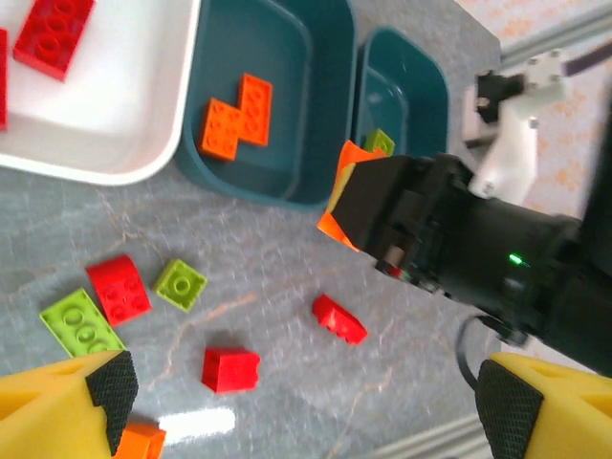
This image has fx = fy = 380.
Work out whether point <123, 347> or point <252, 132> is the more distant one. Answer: Point <252, 132>
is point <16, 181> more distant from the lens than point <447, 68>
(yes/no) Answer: No
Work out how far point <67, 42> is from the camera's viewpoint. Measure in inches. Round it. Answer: About 11 inches
